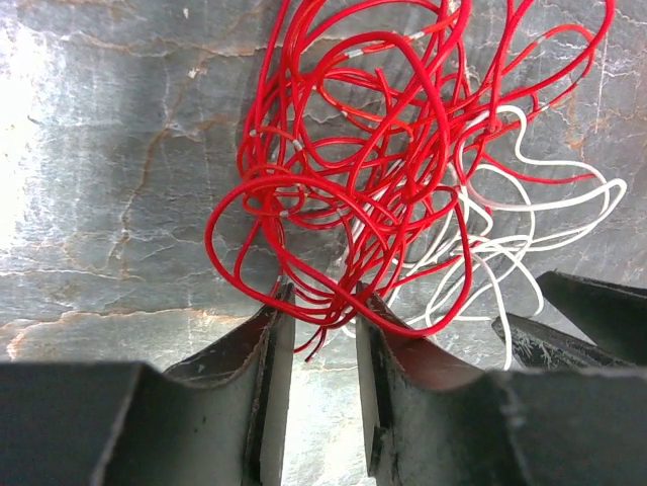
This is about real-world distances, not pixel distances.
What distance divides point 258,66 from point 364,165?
45 mm

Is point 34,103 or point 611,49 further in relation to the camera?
point 611,49

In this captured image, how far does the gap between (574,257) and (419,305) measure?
0.372 ft

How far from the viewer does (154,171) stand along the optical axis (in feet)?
0.377

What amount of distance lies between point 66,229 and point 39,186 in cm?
1.3

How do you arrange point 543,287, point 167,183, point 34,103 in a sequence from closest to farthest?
1. point 34,103
2. point 167,183
3. point 543,287

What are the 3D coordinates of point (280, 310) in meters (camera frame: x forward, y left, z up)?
(0.115, 0.014, -0.019)

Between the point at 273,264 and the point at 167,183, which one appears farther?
the point at 273,264

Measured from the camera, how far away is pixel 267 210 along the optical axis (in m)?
0.124

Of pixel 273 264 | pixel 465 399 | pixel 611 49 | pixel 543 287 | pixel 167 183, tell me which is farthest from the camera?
pixel 543 287

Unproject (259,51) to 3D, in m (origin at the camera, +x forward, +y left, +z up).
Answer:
(0.114, 0.020, 0.056)

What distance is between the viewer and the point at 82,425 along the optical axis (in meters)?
0.031

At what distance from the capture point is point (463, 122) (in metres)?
0.141

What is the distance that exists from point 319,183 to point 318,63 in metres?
0.040

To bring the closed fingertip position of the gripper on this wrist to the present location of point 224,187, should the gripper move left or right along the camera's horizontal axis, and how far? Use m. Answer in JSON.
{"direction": "left", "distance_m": 0.031}

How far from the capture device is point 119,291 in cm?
12.5

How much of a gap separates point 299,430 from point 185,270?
0.105m

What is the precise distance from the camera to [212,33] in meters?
0.107

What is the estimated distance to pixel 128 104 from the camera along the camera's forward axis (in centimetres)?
10.5

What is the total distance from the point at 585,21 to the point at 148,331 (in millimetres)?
210

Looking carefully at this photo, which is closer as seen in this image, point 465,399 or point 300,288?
point 465,399

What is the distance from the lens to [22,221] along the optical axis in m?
0.105

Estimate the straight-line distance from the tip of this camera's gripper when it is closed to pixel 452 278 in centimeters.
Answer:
7.6

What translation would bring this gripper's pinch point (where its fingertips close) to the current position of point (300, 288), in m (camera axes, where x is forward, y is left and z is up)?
(0.002, 0.009, 0.003)

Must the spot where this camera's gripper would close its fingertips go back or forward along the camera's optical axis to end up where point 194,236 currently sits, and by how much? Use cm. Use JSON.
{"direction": "back", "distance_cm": 2.1}

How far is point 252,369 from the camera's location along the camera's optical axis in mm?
74

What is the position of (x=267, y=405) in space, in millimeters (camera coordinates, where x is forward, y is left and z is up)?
(75, 12, -30)
